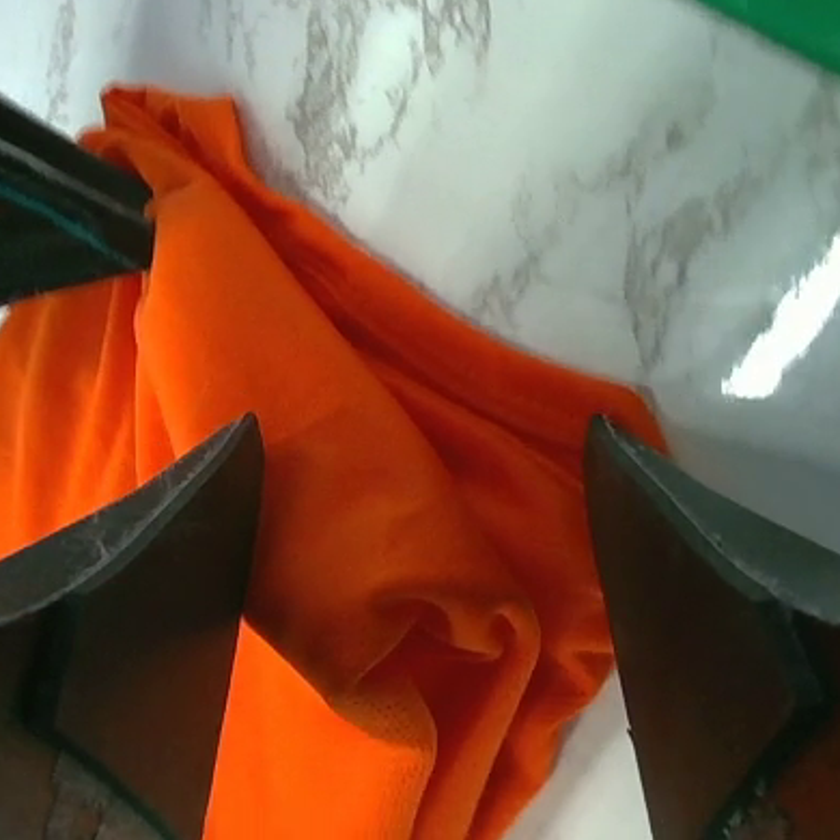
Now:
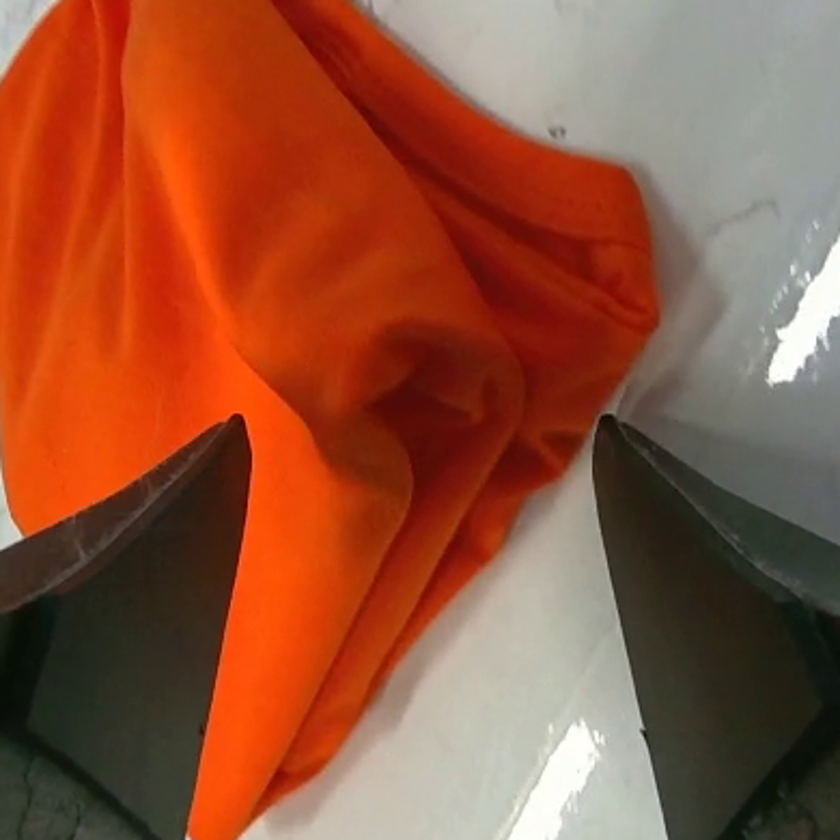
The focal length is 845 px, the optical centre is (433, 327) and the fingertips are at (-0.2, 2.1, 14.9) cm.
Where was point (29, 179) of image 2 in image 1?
[33, 415]
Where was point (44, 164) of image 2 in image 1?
[48, 400]
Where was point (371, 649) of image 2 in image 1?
out of view
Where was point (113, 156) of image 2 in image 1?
[122, 391]
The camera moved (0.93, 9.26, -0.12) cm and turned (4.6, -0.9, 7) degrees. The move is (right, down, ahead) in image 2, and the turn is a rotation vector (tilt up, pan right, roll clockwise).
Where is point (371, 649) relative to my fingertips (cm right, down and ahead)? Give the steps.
Same point in image 1: out of view, so can't triangulate
Depth ≈ 17.5 cm
Right of the camera = (x - centre x) · depth / focal length = (371 - 433) · 17.5 / 845 = -1.3 cm
Down from the camera = (y - centre y) · depth / focal length = (649 - 327) · 17.5 / 845 = 6.7 cm
Offset = (right, down, depth) - fingertips = (-1.3, 6.7, 17.5) - (-0.2, 2.1, 14.9) = (-1.1, 4.6, 2.6) cm
If I closed now, would that point be between the fingertips? no
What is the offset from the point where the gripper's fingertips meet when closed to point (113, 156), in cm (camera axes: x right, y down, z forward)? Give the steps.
Same point in image 1: (122, 391)
Lens distortion: small
With the camera's turn undone = (122, 391) rotated by (-4.6, 0.9, -7) degrees = (148, 496)
Shift in y = 496 - 156 = 340 px
Pixels from centre = 496 - 327 = 169 px
Depth = (focal length · move down - pixels from centre · move ahead) / shift = (845 · 9.26 - 169 · (-0.12)) / 340 = (7824.7 - (-20.28)) / 340 = 7844.98 / 340 = 23.1 cm
Right of the camera = (x - centre x) · depth / focal length = (113 - 433) · 23.1 / 845 = -8.7 cm
Down from the camera = (y - centre y) · depth / focal length = (156 - 327) · 23.1 / 845 = -4.7 cm
Offset = (right, down, depth) - fingertips = (-8.7, -4.7, 23.1) - (-0.2, 2.1, 14.9) = (-8.5, -6.8, 8.2) cm
If I closed now, would that point be between the fingertips? no
